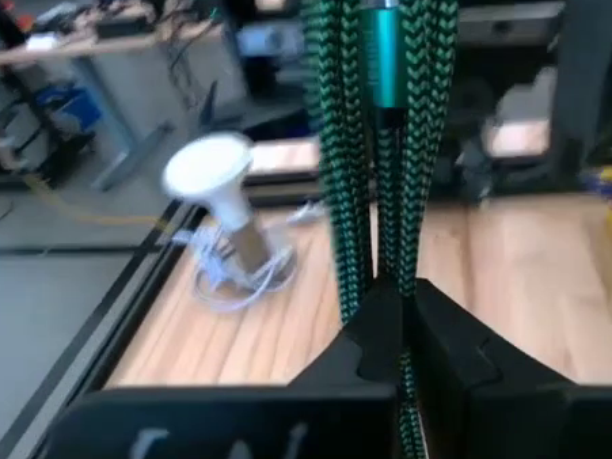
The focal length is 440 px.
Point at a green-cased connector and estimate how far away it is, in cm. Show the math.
Pixel: (384, 74)
Opposite edges: (381, 9), (387, 108)
Apparent size = √((387 − 381)² + (108 − 9)²) = 99 px
Real size ≈ 1.8 cm
Distance = focal length × real size ÷ apparent size = 440 × 1.8 ÷ 99 = 8.0 cm
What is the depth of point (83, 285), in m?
1.94
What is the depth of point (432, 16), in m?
0.08
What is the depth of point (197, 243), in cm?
55.2
